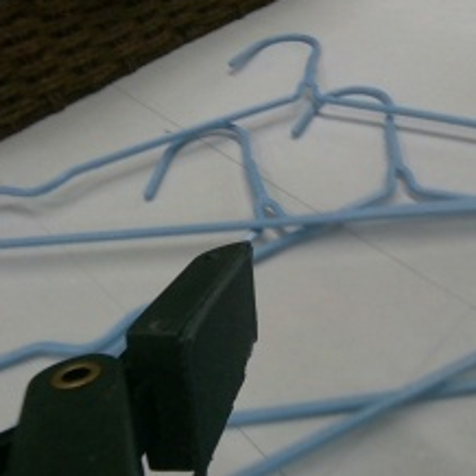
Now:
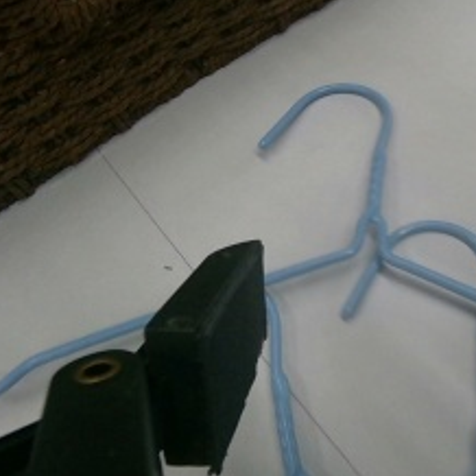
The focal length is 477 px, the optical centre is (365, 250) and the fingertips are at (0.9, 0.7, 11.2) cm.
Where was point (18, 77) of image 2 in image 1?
[64, 16]
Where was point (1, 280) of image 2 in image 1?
[42, 152]
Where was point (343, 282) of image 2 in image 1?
[291, 122]
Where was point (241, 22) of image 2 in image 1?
[212, 4]
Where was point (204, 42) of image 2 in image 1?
[187, 15]
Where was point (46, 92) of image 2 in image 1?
[80, 32]
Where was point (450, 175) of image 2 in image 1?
[361, 67]
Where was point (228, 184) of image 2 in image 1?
[208, 89]
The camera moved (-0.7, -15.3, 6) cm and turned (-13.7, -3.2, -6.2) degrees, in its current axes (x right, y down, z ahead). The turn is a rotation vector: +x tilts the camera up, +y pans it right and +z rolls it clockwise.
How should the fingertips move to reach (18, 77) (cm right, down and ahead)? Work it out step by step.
Same point in image 1: (64, 16)
Lens distortion: small
Corrected for the turn = (64, 16) rotated by (13.7, 3.2, 6.2) degrees = (89, -172)
Parallax in y = -172 - 77 = -249 px
Pixels from centre = -172 - 250 = -422 px
Depth = (focal length * move down - pixels from centre * move ahead) / parallax = (477 * (-15.3) - (-422) * 6) / (-249) = (-7298.1 - (-2532)) / (-249) = -4766.1 / (-249) = 19.1 cm
Right of the camera ~ -14.1 cm
Down from the camera ~ -7.1 cm
Offset = (right, down, depth) - fingertips = (-14.1, -7.1, 19.1) - (0.9, 0.7, 11.2) = (-15.0, -7.8, 7.9) cm
Between the fingers? no
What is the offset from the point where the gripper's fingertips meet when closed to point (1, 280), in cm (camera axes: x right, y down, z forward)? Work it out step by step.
Same point in image 1: (42, 152)
Lens distortion: small
Corrected for the turn = (42, 152) rotated by (13.7, 3.2, 6.2) degrees = (72, -5)
Parallax in y = -5 - 280 = -285 px
Pixels from centre = -5 - 250 = -255 px
Depth = (focal length * move down - pixels from centre * move ahead) / parallax = (477 * (-15.3) - (-255) * 6) / (-285) = (-7298.1 - (-1530)) / (-285) = -5768.1 / (-285) = 20.2 cm
Right of the camera ~ -15.7 cm
Down from the camera ~ 1.3 cm
Offset = (right, down, depth) - fingertips = (-15.7, 1.3, 20.2) - (0.9, 0.7, 11.2) = (-16.6, 0.6, 9.0) cm
Between the fingers? no
